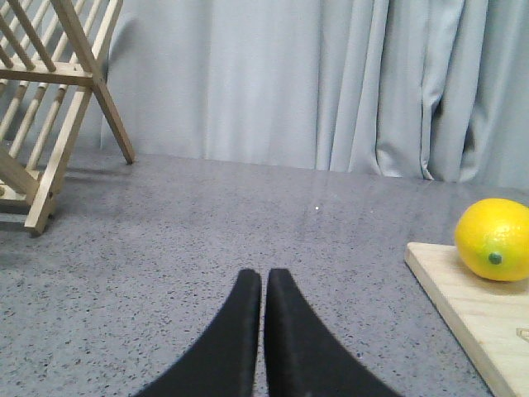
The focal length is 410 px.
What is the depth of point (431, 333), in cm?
29.4
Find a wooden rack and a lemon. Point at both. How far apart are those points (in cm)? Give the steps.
Wooden rack: at (35, 43), depth ~ 40.6 cm
Lemon: at (491, 235), depth ~ 31.1 cm
Difference across the image ~ 43.5 cm
Depth difference = 40.6 - 31.1 = 9.5 cm
Straight-line distance = sqrt(difference across the image**2 + depth difference**2) = sqrt(43.5**2 + 9.5**2) = 44.5 cm
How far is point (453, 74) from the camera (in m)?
0.661
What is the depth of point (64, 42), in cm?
50.9
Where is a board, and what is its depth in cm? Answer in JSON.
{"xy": [485, 312], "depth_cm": 29.4}
